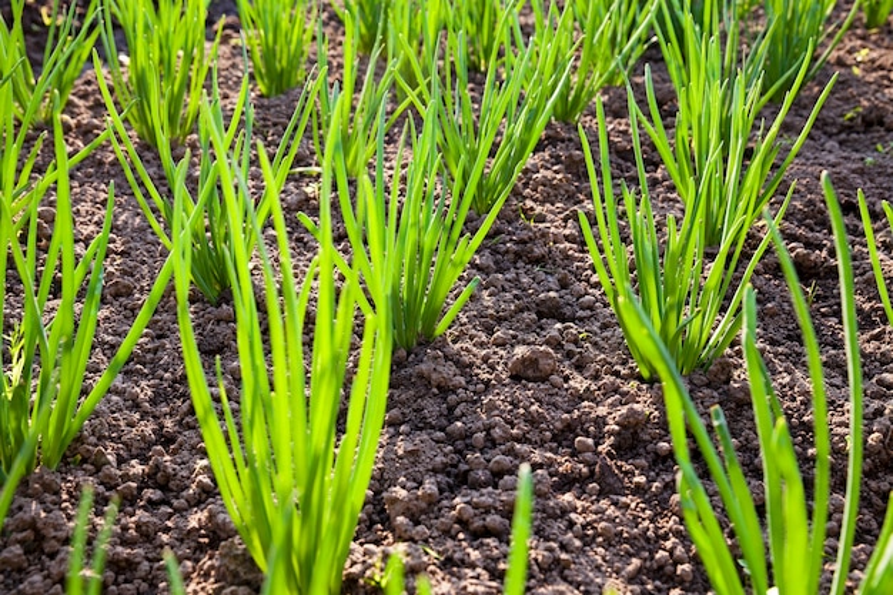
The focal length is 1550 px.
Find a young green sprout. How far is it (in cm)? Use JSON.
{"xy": [665, 266], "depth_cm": 116.3}
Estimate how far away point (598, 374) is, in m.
1.229
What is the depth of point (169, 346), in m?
1.243
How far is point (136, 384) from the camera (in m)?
1.206
